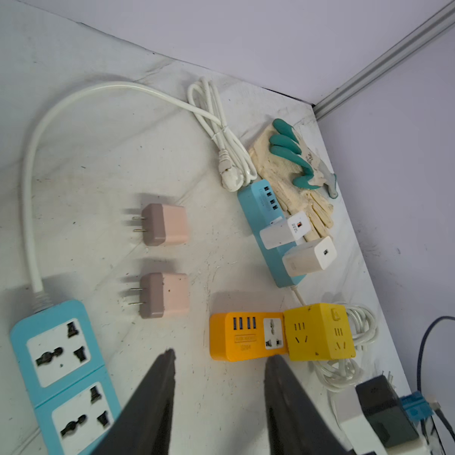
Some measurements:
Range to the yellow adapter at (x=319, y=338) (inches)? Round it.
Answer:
12
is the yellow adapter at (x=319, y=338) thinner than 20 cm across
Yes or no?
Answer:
yes
